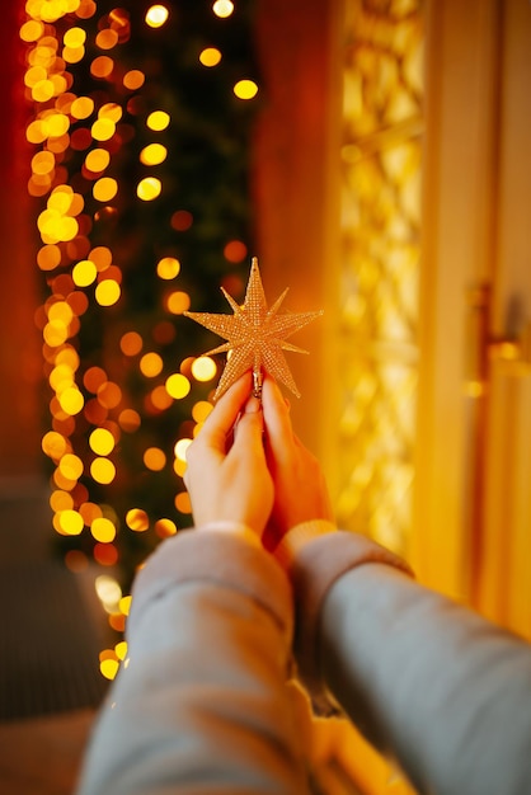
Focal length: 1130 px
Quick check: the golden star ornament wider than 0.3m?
nope
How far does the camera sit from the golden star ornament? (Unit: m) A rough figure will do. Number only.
1.3
